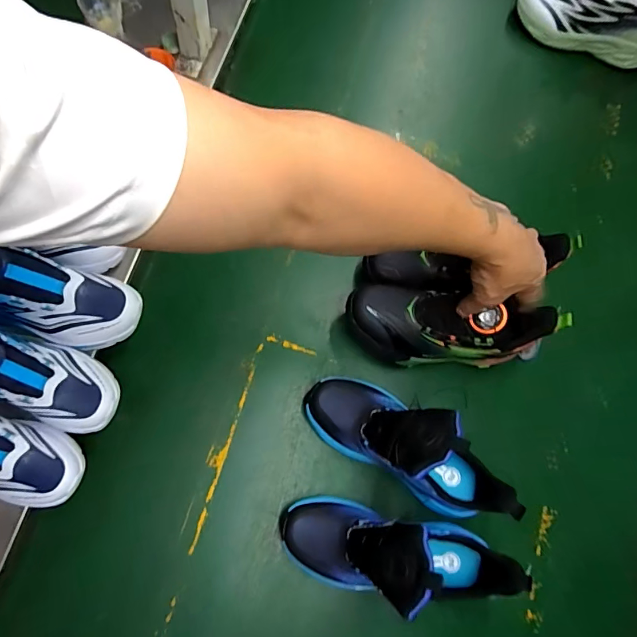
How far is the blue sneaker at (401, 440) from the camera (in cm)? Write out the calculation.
Opposite edges: (317, 381), (524, 513)
Physical size parallel to the image plane ≈ 29.0 cm
Apparent size = √((524 − 317)² + (513 − 381)²) = 246 px
Focal length ≈ 420 px
Depth = focal length × physical size ÷ apparent size = 420 × 29.0 ÷ 246 = 49.5 cm
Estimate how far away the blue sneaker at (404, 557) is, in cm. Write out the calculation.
Opposite edges: (277, 529), (532, 586)
Physical size parallel to the image plane ≈ 28.7 cm
Apparent size = √((532 − 277)² + (586 − 529)²) = 261 px
Depth = focal length × physical size ÷ apparent size = 420 × 28.7 ÷ 261 = 46.2 cm
